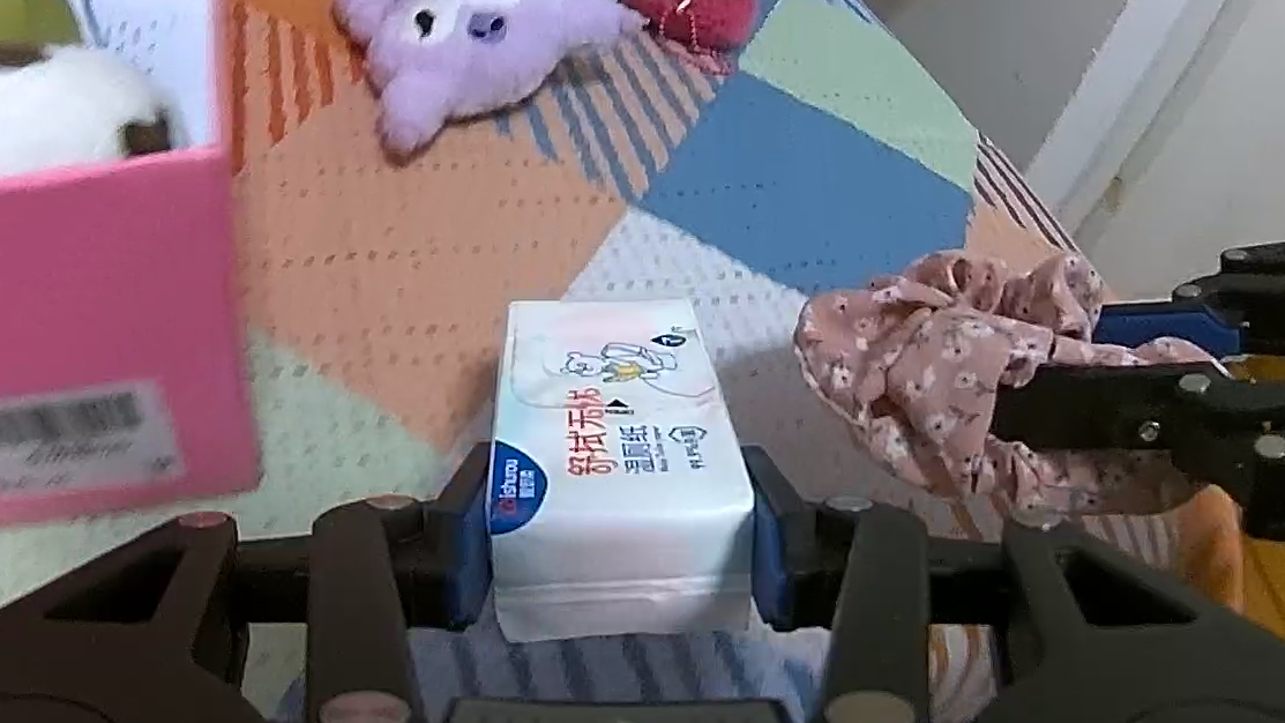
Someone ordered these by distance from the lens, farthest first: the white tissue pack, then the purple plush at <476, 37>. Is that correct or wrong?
wrong

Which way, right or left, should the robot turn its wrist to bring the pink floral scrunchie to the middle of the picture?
right

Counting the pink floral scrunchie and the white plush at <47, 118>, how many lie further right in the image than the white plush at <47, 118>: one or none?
one

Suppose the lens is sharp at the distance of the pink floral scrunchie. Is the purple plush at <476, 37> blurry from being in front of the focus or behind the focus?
behind the focus

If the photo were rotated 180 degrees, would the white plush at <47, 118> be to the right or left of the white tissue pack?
right

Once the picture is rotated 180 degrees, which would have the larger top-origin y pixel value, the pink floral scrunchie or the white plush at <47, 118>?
the white plush

